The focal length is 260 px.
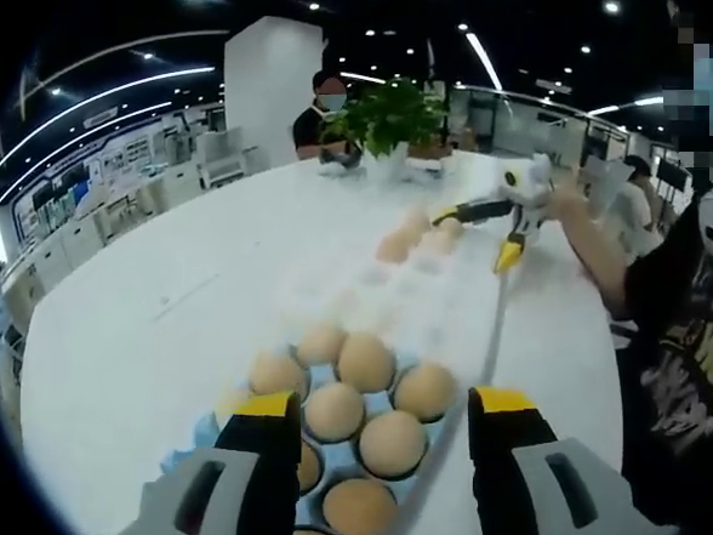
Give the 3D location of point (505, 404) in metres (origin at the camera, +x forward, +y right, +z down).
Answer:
(0.081, 0.059, 0.056)

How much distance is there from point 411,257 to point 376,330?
136 mm

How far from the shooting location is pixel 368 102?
65.9cm

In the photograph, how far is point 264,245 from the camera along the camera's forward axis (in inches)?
17.59

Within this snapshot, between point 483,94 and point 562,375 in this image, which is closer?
point 562,375

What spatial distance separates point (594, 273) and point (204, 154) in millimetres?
3016

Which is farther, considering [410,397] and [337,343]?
[337,343]

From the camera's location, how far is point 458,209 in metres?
0.394

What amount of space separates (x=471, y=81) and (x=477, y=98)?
423 millimetres

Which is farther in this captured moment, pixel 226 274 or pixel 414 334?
pixel 226 274

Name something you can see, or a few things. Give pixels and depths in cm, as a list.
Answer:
- blue egg tray (205, 428): 13.9 cm

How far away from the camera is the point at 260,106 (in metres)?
2.756

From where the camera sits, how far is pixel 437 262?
320 millimetres

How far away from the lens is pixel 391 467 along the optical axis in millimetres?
117

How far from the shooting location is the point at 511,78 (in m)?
3.569

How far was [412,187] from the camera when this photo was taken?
0.727m

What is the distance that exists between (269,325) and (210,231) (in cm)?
37.8

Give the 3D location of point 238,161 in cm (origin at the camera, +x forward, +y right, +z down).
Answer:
(246.5, -132.8, -116.1)
